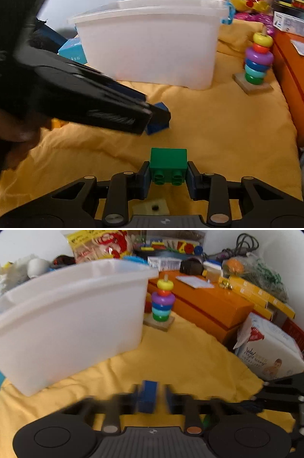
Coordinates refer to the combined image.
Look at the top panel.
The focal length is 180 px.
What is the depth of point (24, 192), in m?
0.16
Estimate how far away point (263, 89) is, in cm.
28.2
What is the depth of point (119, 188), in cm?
8.0
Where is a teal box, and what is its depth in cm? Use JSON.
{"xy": [73, 51], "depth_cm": 35.9}
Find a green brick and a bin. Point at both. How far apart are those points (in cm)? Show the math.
Green brick: pixel (168, 163), depth ≈ 12.8 cm
Bin: pixel (151, 44), depth ≈ 25.2 cm
Gap across the image ≈ 15.1 cm
Depth gap = 25.2 - 12.8 = 12.4 cm
Distance = sqrt(gap across the image^2 + depth gap^2) = sqrt(15.1^2 + 12.4^2) = 19.5 cm
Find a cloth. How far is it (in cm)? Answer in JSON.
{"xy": [218, 131], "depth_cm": 22.2}
